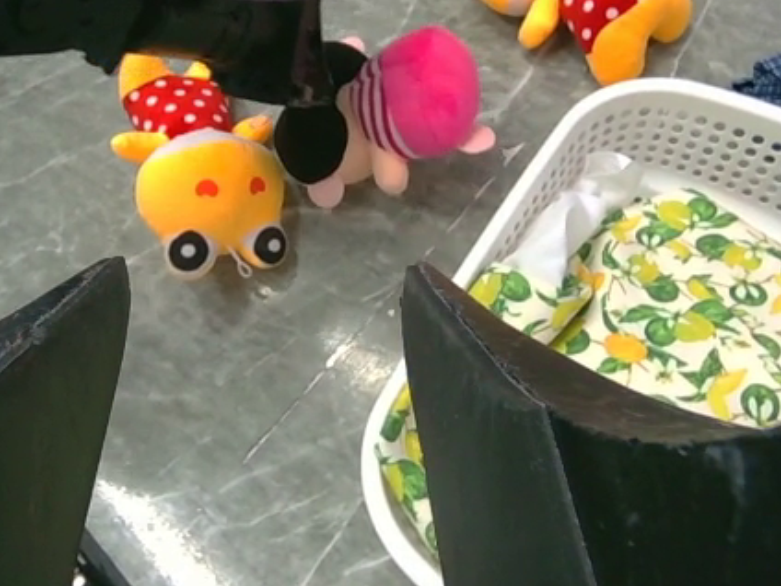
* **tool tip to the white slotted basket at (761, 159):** 0.445 m
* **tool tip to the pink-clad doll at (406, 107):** 0.364 m
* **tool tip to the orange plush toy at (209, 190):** 0.371 m
